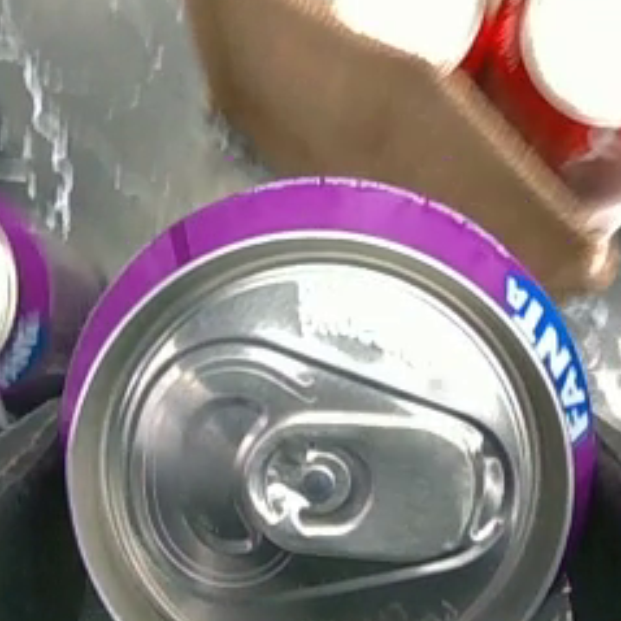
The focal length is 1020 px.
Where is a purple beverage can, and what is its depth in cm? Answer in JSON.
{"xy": [333, 440], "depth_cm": 11.2}
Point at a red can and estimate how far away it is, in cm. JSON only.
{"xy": [604, 32], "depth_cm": 29.1}
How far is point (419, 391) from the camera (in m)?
0.113
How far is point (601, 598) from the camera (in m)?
0.113
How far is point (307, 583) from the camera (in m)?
0.114
